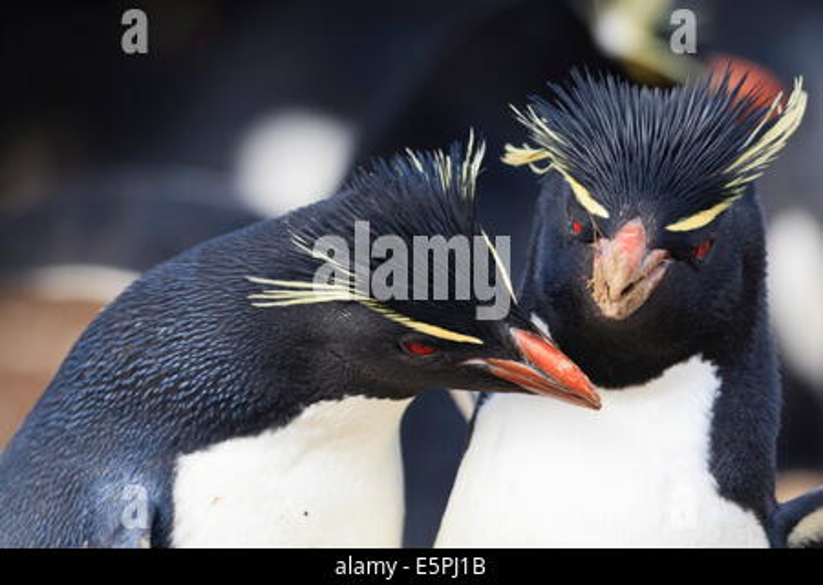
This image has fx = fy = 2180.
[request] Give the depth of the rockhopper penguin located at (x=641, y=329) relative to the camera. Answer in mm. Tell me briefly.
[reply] Approximately 910 millimeters.
